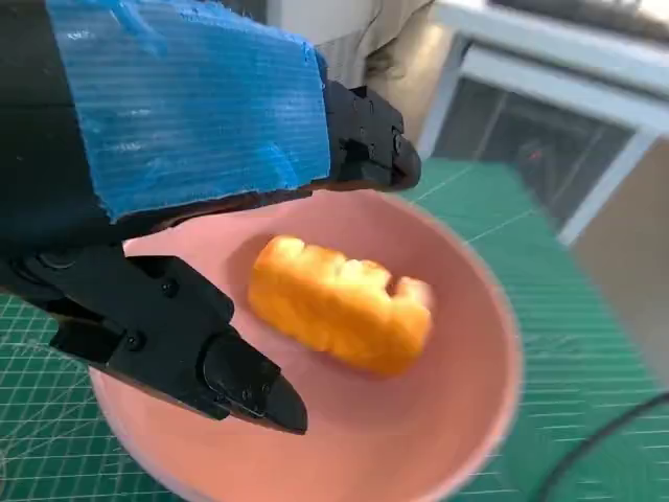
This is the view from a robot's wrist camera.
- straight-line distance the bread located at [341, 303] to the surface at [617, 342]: 247 mm.
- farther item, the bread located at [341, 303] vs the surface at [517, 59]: The surface at [517, 59].
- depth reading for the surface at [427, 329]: 234 mm.
